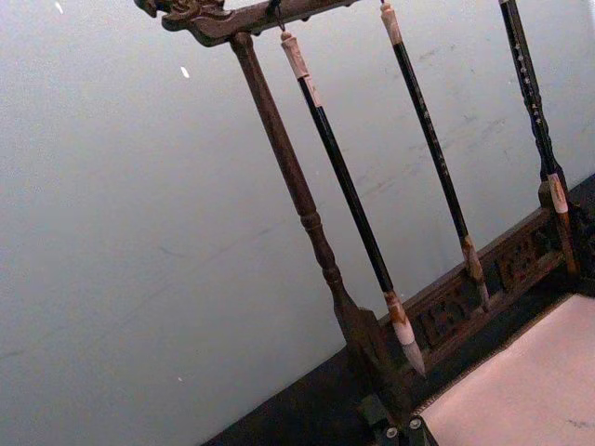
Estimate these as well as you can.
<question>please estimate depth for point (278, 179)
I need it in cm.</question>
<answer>approx. 38.2cm</answer>
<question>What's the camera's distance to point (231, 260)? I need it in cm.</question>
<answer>approx. 37.9cm</answer>
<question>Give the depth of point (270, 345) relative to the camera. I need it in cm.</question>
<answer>approx. 41.1cm</answer>
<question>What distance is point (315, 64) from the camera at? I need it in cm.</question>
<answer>approx. 37.2cm</answer>
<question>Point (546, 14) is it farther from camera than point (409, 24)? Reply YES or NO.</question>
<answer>YES</answer>
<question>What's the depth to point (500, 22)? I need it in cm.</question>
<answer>approx. 44.1cm</answer>
